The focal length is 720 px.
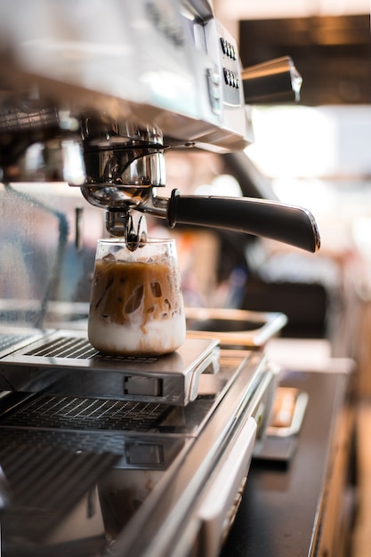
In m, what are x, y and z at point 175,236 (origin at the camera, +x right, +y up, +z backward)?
(-0.04, 0.17, -2.83)

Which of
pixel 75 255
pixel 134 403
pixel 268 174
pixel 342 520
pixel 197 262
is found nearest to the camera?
pixel 134 403

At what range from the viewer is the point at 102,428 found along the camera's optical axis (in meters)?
0.76

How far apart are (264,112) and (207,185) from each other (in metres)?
1.25

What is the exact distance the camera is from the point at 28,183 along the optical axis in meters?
0.96

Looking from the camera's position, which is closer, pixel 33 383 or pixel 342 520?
pixel 33 383

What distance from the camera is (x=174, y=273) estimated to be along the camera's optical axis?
2.77 feet

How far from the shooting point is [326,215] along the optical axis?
4.12m

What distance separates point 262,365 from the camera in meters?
1.04

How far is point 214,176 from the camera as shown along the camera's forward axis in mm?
2941

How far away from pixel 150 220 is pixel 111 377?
1.97 metres

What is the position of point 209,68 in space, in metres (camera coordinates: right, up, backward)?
(0.03, 0.22, -0.77)

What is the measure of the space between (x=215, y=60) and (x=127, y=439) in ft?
1.40

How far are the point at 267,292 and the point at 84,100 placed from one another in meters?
2.10

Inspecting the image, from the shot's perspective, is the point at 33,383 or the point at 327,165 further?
the point at 327,165

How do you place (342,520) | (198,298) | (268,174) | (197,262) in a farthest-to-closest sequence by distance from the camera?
1. (268,174)
2. (197,262)
3. (198,298)
4. (342,520)

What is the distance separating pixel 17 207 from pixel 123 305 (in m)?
0.22

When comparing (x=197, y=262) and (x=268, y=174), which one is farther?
(x=268, y=174)

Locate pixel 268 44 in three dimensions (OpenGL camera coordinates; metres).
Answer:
(0.39, 1.09, -3.35)

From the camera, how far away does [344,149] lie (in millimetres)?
4414

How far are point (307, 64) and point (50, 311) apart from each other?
9.07 feet

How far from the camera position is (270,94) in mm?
1041

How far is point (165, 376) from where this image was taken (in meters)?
0.74
